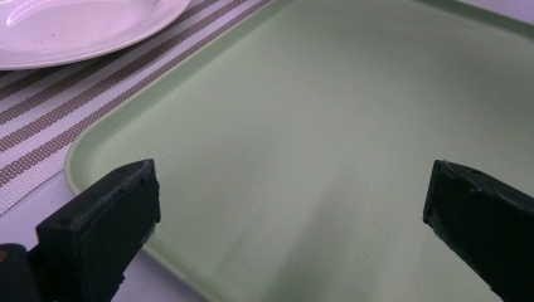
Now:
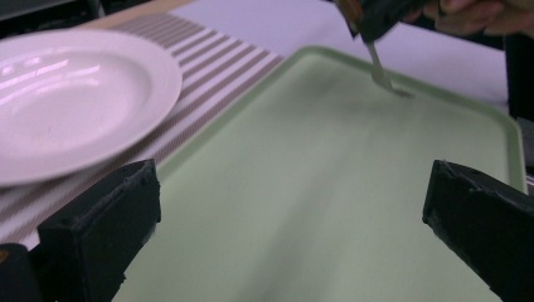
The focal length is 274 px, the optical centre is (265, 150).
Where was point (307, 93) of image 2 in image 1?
[331, 13]
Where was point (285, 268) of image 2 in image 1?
[310, 170]
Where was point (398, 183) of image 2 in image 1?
[432, 98]
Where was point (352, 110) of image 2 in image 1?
[380, 29]
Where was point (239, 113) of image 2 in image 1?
[257, 28]
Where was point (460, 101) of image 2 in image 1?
[502, 23]
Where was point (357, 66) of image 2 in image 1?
out of view
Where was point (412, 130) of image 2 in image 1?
[447, 51]
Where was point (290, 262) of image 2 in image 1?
[315, 165]
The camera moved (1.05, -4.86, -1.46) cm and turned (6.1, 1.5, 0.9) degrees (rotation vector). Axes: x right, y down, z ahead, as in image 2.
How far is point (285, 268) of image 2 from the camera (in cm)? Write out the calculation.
In image 1: (310, 170)
Lens distortion: small
Corrected for the turn = (310, 170) rotated by (-6.1, -1.5, -0.9) degrees = (304, 199)
Shift in y = 199 − 268 = -69 px
Pixels from centre = 199 − 150 = 49 px
Depth = (focal length × move down − pixels from centre × move ahead) ÷ shift = (274 × (-4.86) − 49 × (-1.46)) ÷ (-69) = (-1331.64 − (-71.54)) ÷ (-69) = -1260.1 ÷ (-69) = 18.3 cm
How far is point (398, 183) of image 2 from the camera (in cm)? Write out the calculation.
In image 1: (432, 98)
Lens distortion: small
Corrected for the turn = (432, 98) rotated by (-6.1, -1.5, -0.9) degrees = (419, 126)
Shift in y = 126 − 183 = -57 px
Pixels from centre = 126 − 150 = -24 px
Depth = (focal length × move down − pixels from centre × move ahead) ÷ shift = (274 × (-4.86) − (-24) × (-1.46)) ÷ (-57) = (-1331.64 − 35.04) ÷ (-57) = -1366.68 ÷ (-57) = 24.0 cm
